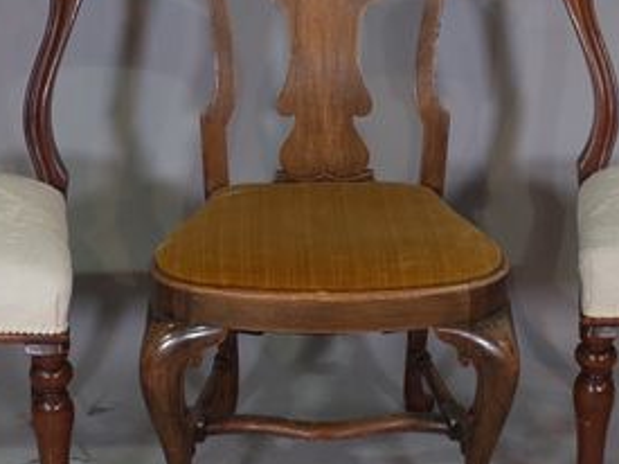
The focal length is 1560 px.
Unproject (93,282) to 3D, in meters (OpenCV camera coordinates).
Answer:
(-0.46, 0.11, 3.36)

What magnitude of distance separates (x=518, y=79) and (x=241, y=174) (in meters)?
0.61

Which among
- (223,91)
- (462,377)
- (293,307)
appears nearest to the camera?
(293,307)

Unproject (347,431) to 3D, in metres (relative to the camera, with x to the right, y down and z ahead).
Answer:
(0.06, 0.33, 2.58)

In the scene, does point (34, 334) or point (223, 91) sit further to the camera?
point (223, 91)

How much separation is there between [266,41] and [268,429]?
944mm

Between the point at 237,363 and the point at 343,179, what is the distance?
17.6 inches

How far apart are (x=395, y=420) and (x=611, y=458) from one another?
21.4 inches

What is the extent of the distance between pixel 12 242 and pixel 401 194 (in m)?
0.69

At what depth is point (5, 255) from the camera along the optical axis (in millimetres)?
2381

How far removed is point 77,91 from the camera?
3.25 m

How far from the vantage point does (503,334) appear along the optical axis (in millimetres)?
2399

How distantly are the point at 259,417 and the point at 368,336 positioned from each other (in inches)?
30.9

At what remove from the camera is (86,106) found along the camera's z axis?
10.7 feet

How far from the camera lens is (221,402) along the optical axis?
2978 millimetres

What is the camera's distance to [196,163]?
3290 mm

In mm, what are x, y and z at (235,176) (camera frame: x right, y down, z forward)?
(-156, -116, 3290)

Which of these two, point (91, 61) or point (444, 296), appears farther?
point (91, 61)

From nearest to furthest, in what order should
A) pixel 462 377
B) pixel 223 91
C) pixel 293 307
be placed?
pixel 293 307
pixel 223 91
pixel 462 377

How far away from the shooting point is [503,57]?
3.24 meters

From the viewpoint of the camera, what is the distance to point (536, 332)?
3386mm

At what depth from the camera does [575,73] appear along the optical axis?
3.26 metres

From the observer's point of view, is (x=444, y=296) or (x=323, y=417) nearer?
(x=444, y=296)
